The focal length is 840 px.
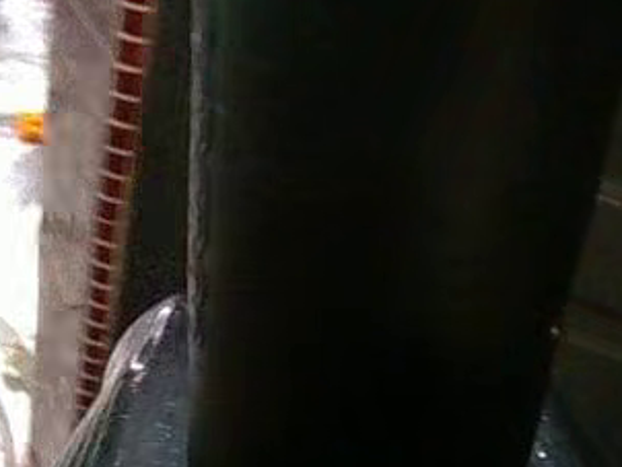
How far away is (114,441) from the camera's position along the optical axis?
2.50 inches

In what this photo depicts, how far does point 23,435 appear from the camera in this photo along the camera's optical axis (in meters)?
1.011

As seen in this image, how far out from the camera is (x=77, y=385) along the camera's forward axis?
0.659 meters

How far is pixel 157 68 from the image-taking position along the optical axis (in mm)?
484

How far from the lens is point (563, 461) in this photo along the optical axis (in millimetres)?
65

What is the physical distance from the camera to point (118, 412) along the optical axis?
0.067 metres

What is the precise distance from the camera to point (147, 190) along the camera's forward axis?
538mm

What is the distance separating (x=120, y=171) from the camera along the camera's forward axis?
52.6 centimetres

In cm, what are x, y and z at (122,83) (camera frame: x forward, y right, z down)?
(48.8, -11.1, -8.8)

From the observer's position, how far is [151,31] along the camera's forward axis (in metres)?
0.467
